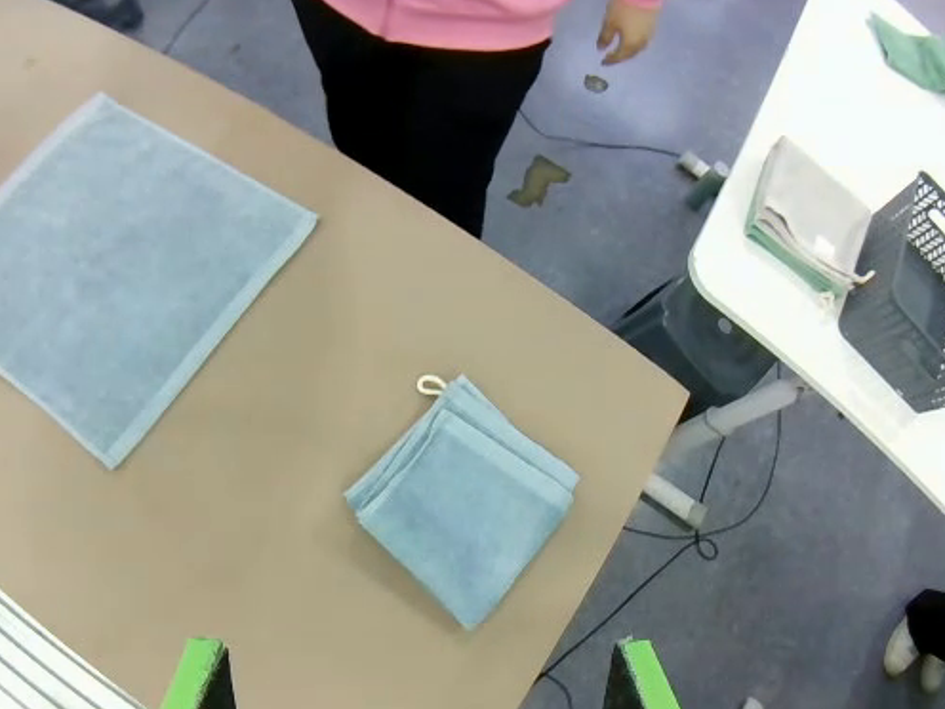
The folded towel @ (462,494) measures 17.2 centimetres across.
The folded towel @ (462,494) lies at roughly 66.3 centimetres from the camera.
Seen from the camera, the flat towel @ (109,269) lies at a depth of 66.8 centimetres.
